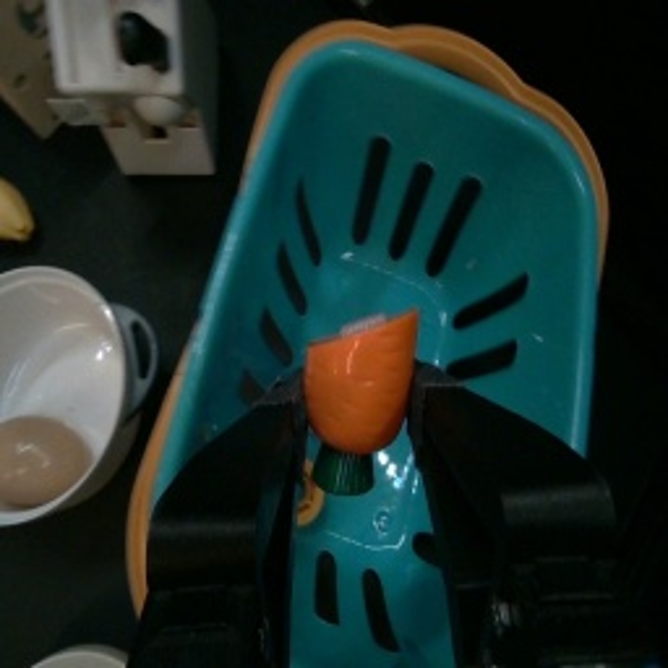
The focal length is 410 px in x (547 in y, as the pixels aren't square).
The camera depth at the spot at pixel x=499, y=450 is 0.085 m.
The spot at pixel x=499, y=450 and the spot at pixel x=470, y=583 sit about 0.033 m from each other.
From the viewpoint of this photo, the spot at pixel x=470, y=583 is 0.102 m away.
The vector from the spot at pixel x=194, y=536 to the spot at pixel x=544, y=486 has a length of 0.063 m.
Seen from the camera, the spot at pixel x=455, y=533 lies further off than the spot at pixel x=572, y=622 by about 0.043 m.
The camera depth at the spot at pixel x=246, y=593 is 0.070 m.
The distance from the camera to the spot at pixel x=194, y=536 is 0.070 m.
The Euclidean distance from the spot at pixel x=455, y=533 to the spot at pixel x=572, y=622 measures 0.044 m.
